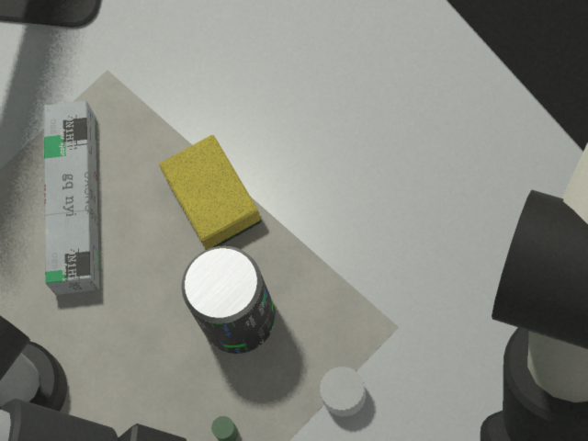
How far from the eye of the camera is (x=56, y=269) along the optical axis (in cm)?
128.7

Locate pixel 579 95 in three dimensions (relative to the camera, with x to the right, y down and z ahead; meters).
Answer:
(0.485, -0.213, 2.224)

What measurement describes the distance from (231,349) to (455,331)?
0.710ft

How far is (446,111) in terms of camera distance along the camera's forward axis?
134.5cm

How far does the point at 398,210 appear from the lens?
4.300ft

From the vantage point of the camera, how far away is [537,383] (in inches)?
26.01

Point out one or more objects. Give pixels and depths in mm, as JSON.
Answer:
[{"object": "sponge", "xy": [210, 192], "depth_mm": 1303}, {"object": "cylinder", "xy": [224, 429], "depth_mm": 1221}]

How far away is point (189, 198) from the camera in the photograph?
130.3 centimetres

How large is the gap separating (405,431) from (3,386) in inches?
14.70

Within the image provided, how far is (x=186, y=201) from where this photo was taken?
1.302 m

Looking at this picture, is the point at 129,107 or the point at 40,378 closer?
the point at 40,378

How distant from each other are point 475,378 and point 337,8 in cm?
43.0

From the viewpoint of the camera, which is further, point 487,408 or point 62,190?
point 62,190

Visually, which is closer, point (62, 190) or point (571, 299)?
point (571, 299)

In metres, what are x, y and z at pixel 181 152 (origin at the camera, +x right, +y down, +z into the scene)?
(-0.114, -0.069, 1.323)

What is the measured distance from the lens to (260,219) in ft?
4.311

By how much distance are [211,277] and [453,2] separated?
1262mm

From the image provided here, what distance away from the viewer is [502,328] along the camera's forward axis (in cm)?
125.5
